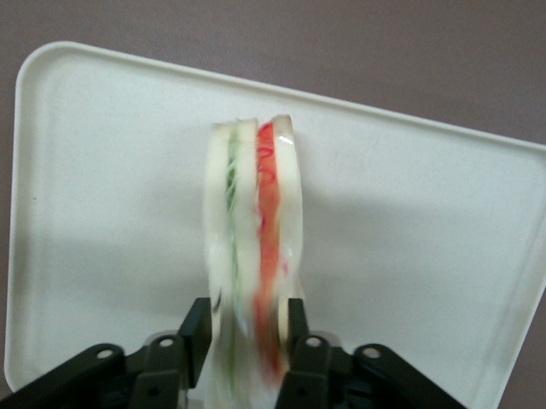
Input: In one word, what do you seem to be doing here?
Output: Grasping
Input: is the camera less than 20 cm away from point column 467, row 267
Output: Nope
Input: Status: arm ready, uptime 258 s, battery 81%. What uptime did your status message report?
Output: 258 s
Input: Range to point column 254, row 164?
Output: ~16.1 cm
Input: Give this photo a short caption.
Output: Gripper at a wrapped sandwich
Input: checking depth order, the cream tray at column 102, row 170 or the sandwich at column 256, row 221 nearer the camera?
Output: The sandwich
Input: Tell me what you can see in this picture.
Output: My black gripper is at a clear-wrapped sandwich with red and green filling, over a cream-white tray on a grey-brown surface.
